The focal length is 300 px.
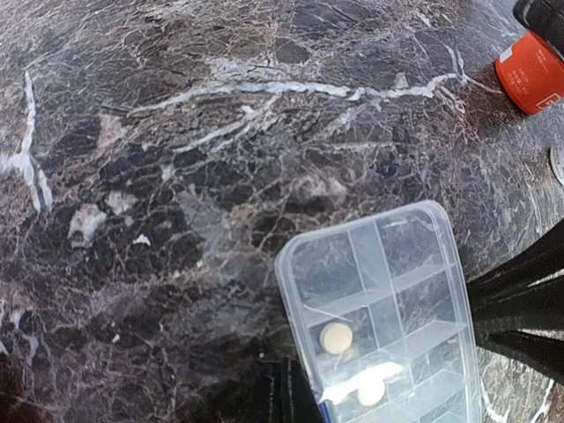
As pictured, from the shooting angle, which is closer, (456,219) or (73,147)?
(73,147)

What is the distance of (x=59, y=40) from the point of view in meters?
0.102

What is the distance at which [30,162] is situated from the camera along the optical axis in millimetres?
90

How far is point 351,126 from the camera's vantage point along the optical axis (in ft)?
0.403

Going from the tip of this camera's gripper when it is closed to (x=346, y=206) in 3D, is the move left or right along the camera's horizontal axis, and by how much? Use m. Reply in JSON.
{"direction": "right", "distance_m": 0.025}

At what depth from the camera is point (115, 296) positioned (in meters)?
0.090

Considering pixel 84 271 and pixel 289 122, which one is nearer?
pixel 84 271

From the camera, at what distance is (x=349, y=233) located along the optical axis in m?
0.114

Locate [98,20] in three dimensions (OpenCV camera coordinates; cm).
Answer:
(-8.5, -9.3, 10.8)

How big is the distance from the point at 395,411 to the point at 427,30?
21.9 cm

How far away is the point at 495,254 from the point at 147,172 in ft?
0.551

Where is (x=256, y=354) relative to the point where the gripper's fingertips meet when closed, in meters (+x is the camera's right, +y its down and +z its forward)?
(-0.009, -0.005, 0.004)

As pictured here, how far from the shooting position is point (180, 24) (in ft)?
0.382

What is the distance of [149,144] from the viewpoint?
103 mm

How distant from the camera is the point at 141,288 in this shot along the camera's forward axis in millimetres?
92

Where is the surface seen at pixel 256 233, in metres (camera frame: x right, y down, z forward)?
(-0.006, 0.007, 0.105)

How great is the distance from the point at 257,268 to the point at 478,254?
0.109 metres

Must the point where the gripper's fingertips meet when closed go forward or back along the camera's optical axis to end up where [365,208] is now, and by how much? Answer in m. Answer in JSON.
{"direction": "forward", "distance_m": 0.024}

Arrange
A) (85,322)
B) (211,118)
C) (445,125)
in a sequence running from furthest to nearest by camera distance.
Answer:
(445,125) > (211,118) > (85,322)

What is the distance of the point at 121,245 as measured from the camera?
0.094 metres

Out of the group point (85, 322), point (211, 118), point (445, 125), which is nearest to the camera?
point (85, 322)

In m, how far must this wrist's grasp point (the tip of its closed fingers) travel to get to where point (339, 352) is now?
0.025

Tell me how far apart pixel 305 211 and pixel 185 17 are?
10.6cm

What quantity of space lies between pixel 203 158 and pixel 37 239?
0.070 meters

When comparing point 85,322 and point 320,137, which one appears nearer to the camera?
point 85,322

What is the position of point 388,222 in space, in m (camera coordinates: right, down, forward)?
(0.047, 0.004, 0.120)

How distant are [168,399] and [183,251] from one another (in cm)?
5.3
